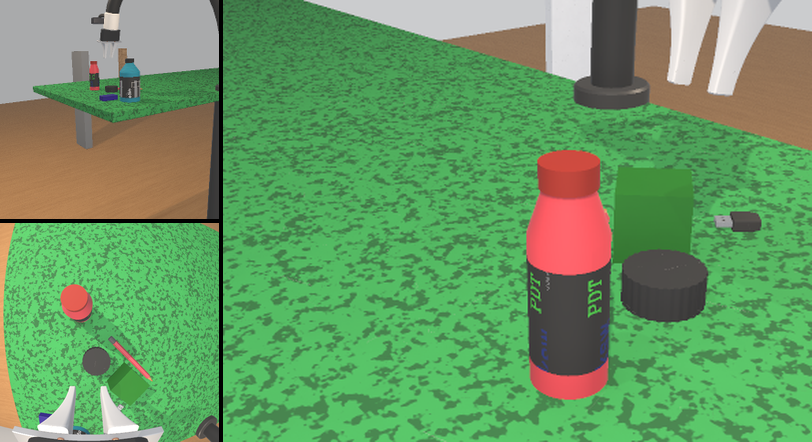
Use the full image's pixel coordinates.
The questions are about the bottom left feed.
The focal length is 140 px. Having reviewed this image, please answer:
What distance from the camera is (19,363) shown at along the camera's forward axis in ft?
0.821

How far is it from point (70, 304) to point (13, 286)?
20.7cm

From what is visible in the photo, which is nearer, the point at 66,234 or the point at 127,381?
the point at 127,381

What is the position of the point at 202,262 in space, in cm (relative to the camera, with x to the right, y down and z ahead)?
(27.8, -20.0, 31.2)

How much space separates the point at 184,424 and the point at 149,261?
455 millimetres

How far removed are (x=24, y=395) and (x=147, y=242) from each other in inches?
18.27

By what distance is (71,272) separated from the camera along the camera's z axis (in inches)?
10.34

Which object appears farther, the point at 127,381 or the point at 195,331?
the point at 195,331

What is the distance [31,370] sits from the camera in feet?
0.836

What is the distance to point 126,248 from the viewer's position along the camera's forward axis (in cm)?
27.9

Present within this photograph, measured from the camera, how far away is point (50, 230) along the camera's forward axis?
0.826 feet

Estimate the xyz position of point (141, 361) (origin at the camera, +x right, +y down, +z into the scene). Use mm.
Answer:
(69, 61, 288)

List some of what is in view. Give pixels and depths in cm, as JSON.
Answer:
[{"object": "bottle", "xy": [76, 303], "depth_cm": 14.5}, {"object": "cap", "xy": [96, 361], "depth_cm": 25.1}, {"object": "cube", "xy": [126, 384], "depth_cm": 23.0}, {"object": "pencil", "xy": [129, 357], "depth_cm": 27.3}]

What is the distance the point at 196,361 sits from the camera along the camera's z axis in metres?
0.311

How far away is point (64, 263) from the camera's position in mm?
260

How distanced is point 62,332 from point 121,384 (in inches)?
5.86

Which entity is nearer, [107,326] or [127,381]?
[127,381]

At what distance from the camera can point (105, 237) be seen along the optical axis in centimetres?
27.1
